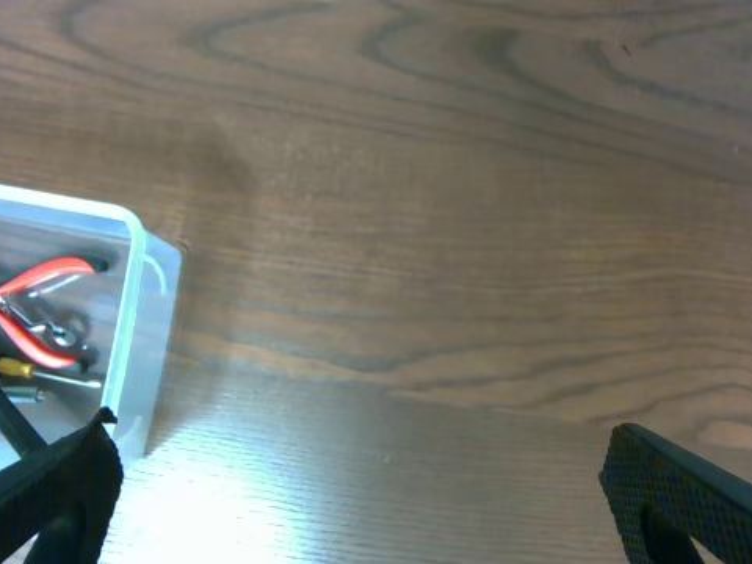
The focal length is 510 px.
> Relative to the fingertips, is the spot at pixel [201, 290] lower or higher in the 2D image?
higher
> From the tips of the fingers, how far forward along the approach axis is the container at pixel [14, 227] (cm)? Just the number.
29.2
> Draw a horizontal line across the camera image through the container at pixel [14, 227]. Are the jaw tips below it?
yes
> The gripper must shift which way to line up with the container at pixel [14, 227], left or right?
left
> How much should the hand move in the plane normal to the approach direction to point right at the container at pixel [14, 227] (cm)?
left by 26.3; down by 5.2
